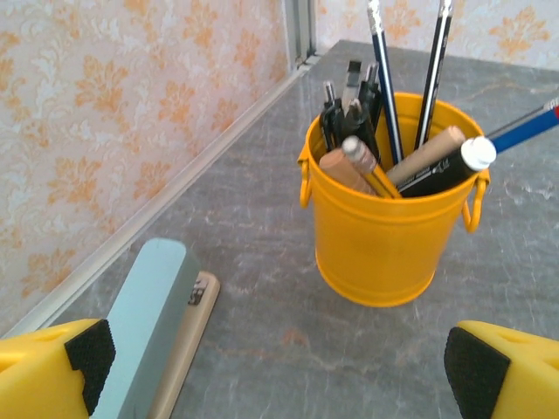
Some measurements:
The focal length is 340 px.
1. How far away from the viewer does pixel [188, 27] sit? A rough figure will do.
Depth: 37 centimeters.
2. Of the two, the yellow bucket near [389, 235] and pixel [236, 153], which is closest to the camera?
Should be the yellow bucket near [389, 235].
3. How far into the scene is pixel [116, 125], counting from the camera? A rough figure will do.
It's roughly 34 centimeters from the lens.
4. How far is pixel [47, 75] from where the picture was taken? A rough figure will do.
Approximately 27 centimeters.
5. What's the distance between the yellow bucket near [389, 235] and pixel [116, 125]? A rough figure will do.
approx 29 centimeters
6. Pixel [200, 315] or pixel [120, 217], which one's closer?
Looks like pixel [200, 315].
